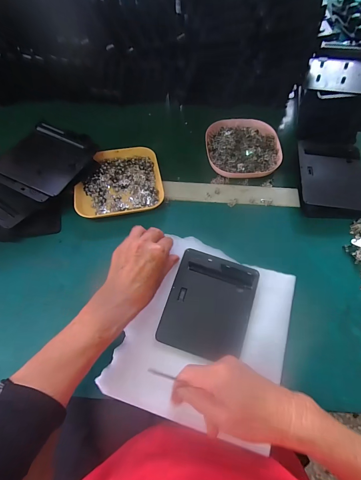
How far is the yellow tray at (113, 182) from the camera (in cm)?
47.3
